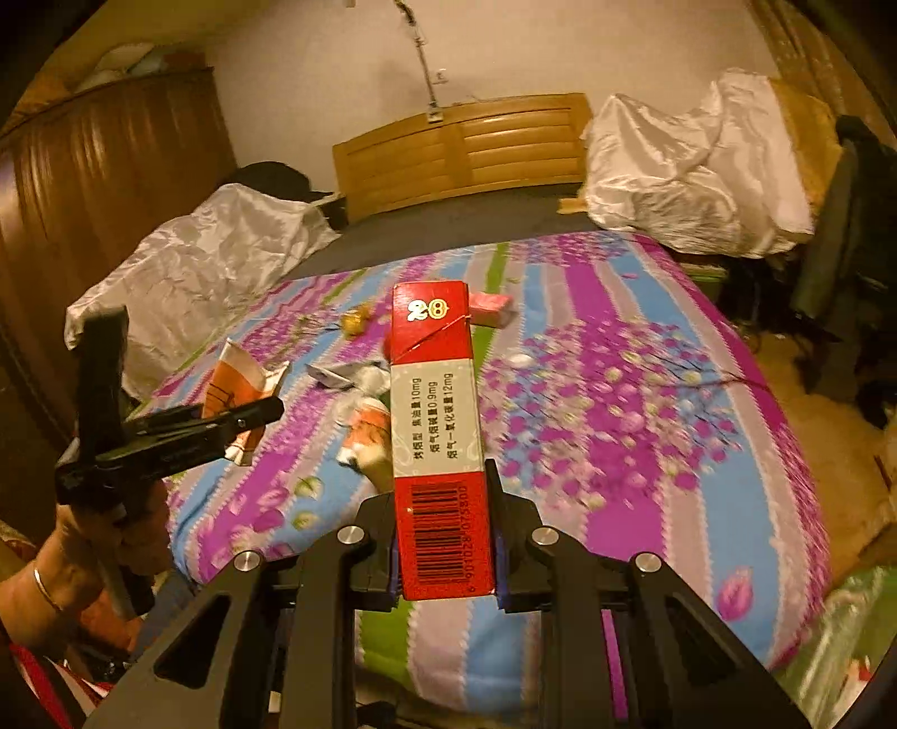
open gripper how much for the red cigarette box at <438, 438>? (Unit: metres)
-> 0.022 m.
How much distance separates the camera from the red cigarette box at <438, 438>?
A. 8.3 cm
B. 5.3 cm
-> A. 8.3 cm
